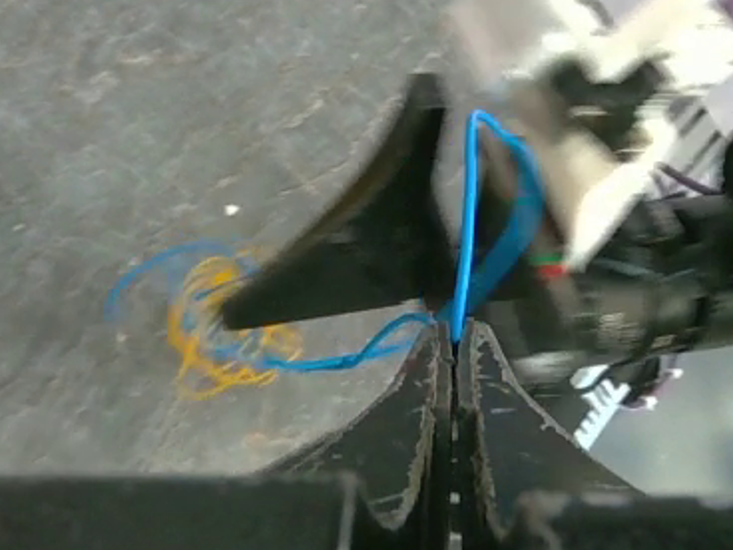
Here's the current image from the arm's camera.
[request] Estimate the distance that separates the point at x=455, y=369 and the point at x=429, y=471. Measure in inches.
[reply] 1.5 inches.
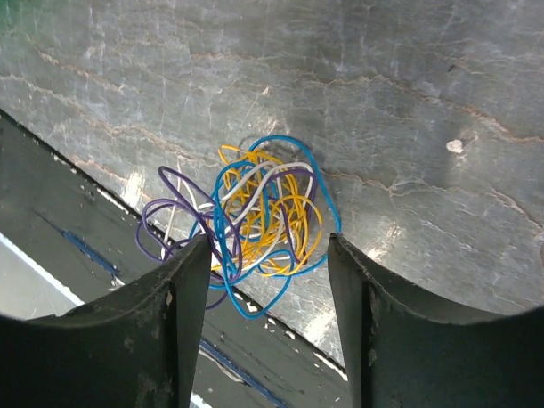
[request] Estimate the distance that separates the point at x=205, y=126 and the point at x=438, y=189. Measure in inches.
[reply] 5.2 inches.
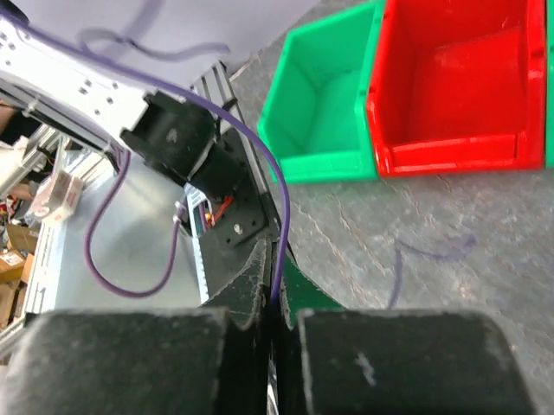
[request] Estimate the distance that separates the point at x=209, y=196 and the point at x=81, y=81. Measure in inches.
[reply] 7.4 inches.
